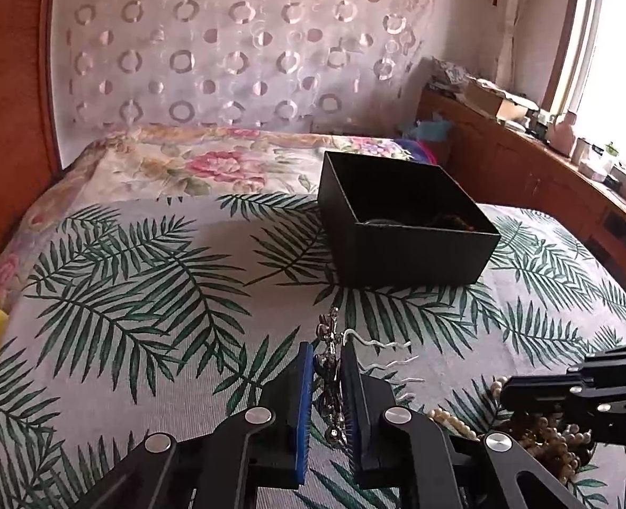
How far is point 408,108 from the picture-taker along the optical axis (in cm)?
206.2

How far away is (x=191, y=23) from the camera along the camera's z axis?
142.6 centimetres

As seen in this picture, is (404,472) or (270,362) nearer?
(404,472)

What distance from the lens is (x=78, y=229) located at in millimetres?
253

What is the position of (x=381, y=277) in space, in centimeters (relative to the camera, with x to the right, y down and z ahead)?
(5.1, 1.7, 24.0)

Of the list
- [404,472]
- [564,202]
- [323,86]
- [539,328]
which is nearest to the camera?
[404,472]

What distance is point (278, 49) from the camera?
5.470 ft

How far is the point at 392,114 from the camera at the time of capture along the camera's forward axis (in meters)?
2.07

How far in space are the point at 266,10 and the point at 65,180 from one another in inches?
57.09

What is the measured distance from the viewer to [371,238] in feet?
0.70

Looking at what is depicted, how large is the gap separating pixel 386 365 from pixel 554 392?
108mm

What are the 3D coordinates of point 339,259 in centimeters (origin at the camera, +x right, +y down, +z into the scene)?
(2.0, 0.4, 24.2)

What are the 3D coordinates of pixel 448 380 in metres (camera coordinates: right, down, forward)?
(0.087, 0.081, 0.186)

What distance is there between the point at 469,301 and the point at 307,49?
76.70 inches

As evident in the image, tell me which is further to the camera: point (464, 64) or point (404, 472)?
point (464, 64)

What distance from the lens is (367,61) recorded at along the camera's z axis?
1802mm

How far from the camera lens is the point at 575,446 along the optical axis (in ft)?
0.36

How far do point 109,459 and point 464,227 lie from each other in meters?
0.31

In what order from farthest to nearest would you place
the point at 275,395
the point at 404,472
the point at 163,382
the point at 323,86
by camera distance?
the point at 323,86 → the point at 163,382 → the point at 275,395 → the point at 404,472

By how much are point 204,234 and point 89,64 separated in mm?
2010

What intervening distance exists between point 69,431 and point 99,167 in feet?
3.23

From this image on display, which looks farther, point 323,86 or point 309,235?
point 323,86

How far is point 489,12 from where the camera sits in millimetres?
1549
